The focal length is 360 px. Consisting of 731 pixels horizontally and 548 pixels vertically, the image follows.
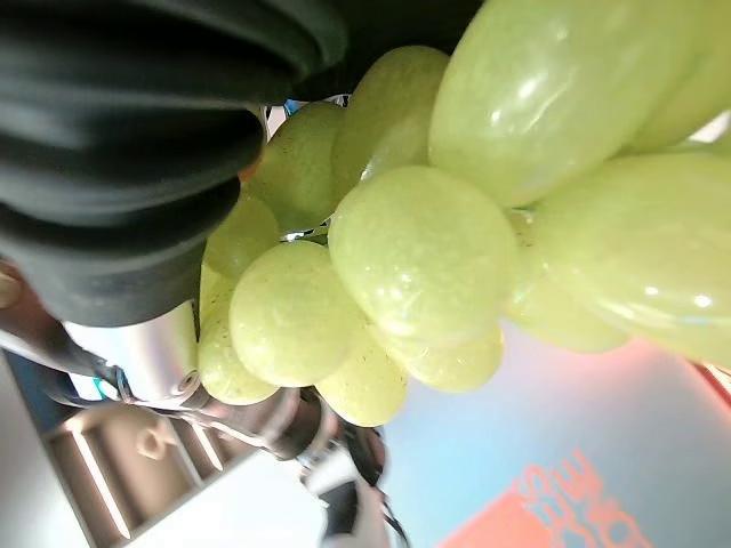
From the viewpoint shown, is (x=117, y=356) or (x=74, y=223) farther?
(x=117, y=356)

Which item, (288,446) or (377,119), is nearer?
(377,119)

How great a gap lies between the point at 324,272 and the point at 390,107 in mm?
41

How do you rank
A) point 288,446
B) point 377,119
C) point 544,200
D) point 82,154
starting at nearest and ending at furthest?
point 82,154 < point 544,200 < point 377,119 < point 288,446

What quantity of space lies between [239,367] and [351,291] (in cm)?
4.0

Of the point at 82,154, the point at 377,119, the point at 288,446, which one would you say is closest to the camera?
the point at 82,154

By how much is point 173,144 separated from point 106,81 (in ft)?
0.035

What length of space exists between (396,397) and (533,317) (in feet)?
0.143

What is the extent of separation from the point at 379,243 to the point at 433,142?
2.5cm

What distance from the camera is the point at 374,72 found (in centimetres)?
8.6

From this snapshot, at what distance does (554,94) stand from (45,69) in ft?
0.201

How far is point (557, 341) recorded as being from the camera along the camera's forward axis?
80mm

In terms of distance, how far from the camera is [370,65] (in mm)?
93

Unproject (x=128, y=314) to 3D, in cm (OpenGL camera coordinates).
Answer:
(-4.8, -0.5, -8.0)

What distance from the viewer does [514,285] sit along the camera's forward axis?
66 mm

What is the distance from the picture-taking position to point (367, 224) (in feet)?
0.209

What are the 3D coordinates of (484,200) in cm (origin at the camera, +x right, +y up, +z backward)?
(2.3, 1.6, -6.1)

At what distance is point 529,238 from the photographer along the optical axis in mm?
66

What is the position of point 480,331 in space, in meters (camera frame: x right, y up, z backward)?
(0.024, -0.007, -0.065)

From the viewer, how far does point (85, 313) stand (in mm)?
77

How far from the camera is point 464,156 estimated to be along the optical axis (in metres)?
0.063

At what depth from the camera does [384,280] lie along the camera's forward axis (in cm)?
6.2

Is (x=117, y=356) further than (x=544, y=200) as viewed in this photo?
Yes
